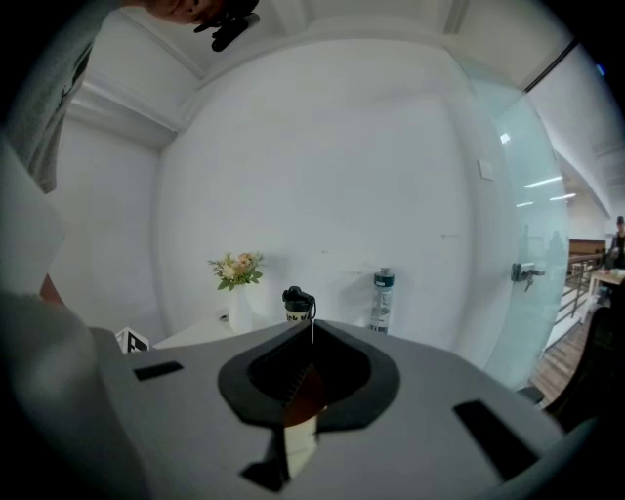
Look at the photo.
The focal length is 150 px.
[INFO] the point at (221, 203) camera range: 69 cm
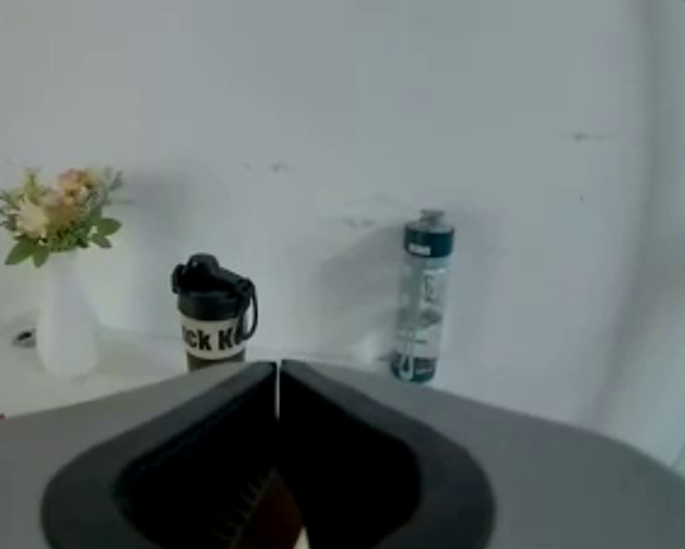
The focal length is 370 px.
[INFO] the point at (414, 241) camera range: 51 cm
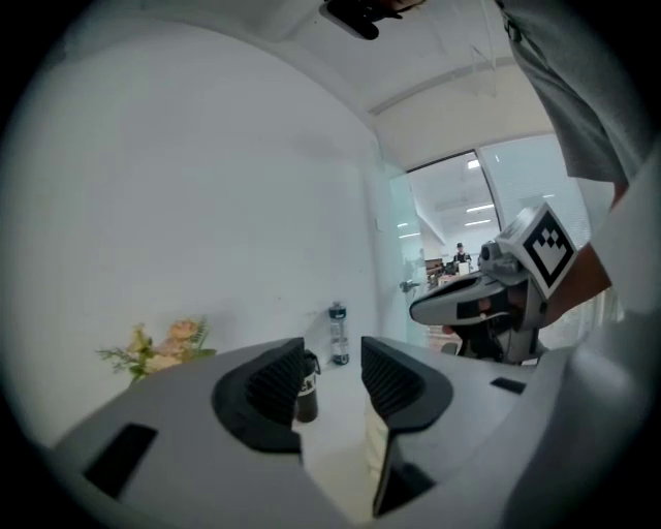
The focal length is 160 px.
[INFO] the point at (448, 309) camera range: 14 cm
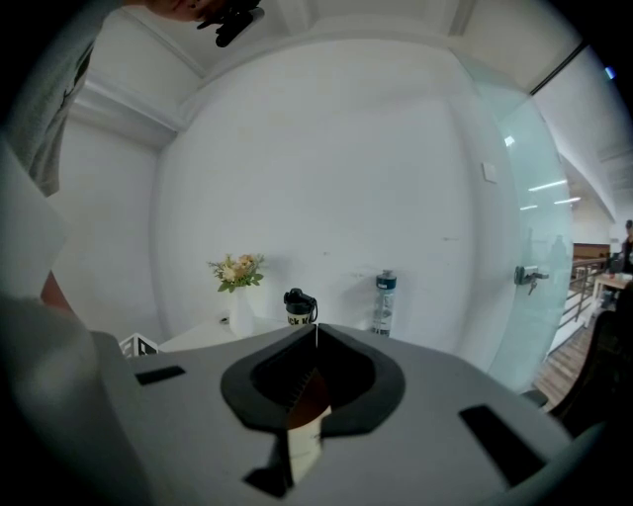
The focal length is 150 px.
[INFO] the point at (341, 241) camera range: 56 cm
